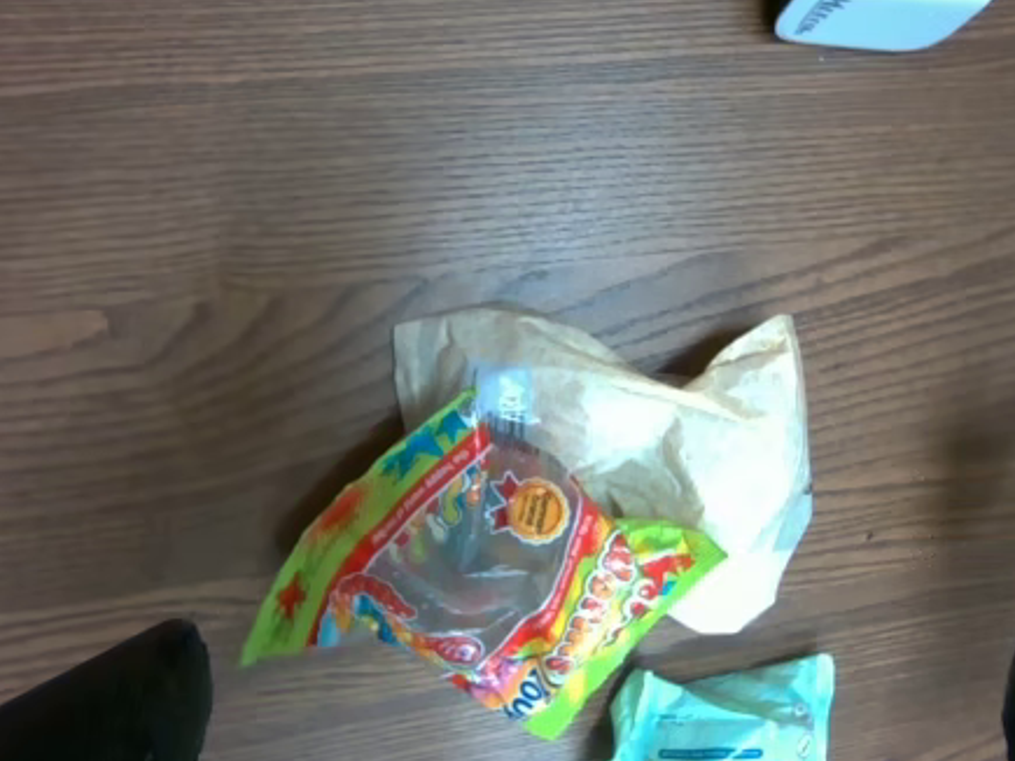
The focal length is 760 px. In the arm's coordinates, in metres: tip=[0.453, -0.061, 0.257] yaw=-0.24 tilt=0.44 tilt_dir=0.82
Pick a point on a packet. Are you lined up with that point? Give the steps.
Packet: pixel (465, 559)
Spot straight below the gripper: (477, 447)
Gap right in the image ≈ -0.005 m
Gap up in the image ≈ -0.043 m
Image right, in the arm's axes = (cos(yaw), sin(yaw)) = (cos(-0.24), sin(-0.24)) = (0.971, -0.238)
Image up, in the arm's axes = (-sin(yaw), cos(yaw)) = (0.238, 0.971)
Move = gap right × image right + gap up × image up = -0.005 × (0.971, -0.238) + (-0.043) × (0.238, 0.971) = (-0.015, -0.041) m
New position = tip + move = (0.453, -0.061) + (-0.015, -0.041) = (0.438, -0.102) m
Distance to move = √((-0.015)² + (-0.041)²) = 0.044 m
Lined up (within 0.02 m)? 0.044 ≥ 0.02, so no
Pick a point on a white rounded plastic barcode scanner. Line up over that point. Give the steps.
White rounded plastic barcode scanner: pixel (850, 10)
Spot straight below the gripper: (477, 447)
Gap right in the image ≈ 0.165 m
Gap up in the image ≈ 0.188 m
Image right, in the arm's axes = (cos(yaw), sin(yaw)) = (cos(-0.24), sin(-0.24)) = (0.971, -0.238)
Image up, in the arm's axes = (-sin(yaw), cos(yaw)) = (0.238, 0.971)
Move = gap right × image right + gap up × image up = 0.165 × (0.971, -0.238) + 0.188 × (0.238, 0.971) = (0.205, 0.143) m
New position = tip + move = (0.453, -0.061) + (0.205, 0.143) = (0.658, 0.082) m
Distance to move = √(0.205² + 0.143²) = 0.250 m
Lined up already (within 0.02 m)? 0.250 ≥ 0.02, so no
